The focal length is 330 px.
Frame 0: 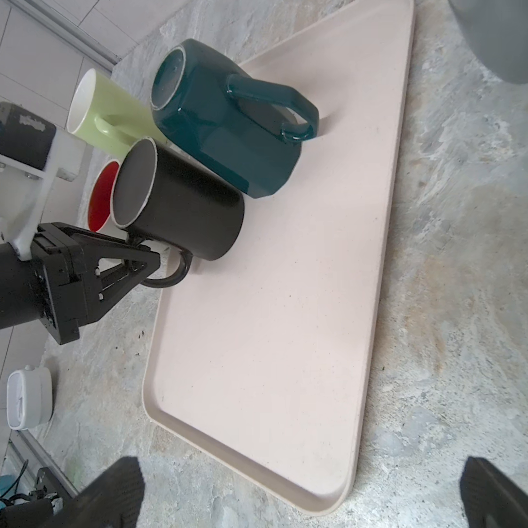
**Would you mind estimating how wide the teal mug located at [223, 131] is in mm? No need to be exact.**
Around 75mm

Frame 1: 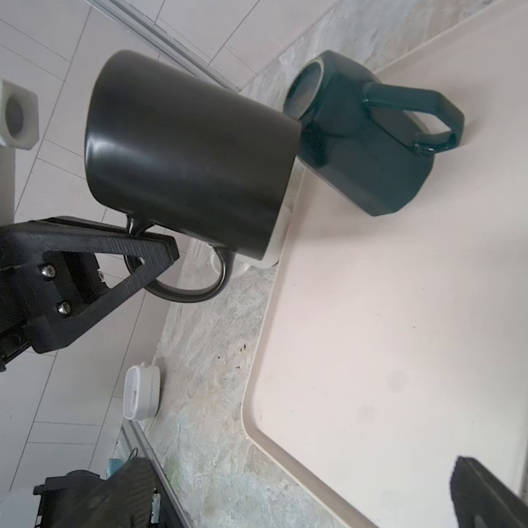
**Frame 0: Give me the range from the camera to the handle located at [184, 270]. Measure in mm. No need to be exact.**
Around 347mm

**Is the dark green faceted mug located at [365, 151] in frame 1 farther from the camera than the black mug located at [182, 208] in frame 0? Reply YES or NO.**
NO

